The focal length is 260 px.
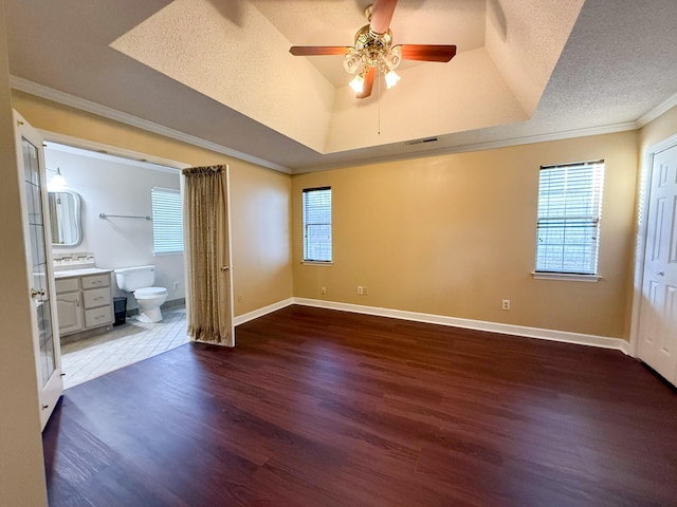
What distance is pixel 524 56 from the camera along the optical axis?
84.1 inches

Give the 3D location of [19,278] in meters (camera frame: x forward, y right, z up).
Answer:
(0.91, -1.11, -0.09)

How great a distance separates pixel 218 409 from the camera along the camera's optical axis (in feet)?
6.62

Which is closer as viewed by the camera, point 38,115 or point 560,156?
point 38,115

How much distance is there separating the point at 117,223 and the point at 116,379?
2.77 m

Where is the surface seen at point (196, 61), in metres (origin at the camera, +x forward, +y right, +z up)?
(2.07, -1.12, 1.51)

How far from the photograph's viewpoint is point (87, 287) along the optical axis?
340 cm

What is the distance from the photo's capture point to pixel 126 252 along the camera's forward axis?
4.23m

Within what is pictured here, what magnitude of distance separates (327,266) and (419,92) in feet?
9.49

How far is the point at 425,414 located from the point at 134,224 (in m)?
4.95

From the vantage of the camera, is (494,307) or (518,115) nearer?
(518,115)

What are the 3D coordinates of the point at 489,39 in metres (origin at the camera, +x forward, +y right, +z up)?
(2.49, 1.43, 2.03)

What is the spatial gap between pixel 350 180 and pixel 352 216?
59cm

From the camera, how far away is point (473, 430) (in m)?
1.79

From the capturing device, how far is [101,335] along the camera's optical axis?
11.4ft

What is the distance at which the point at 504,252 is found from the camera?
343 cm

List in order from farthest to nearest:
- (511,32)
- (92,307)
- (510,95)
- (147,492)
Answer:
(92,307) > (510,95) > (511,32) > (147,492)

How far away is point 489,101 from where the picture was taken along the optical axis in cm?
283

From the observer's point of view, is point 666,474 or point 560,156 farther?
point 560,156

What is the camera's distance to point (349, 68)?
2.23 meters

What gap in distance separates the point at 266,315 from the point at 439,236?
297cm

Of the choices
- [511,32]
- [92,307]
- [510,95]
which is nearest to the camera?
[511,32]

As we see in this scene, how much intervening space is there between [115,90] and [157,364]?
8.38ft
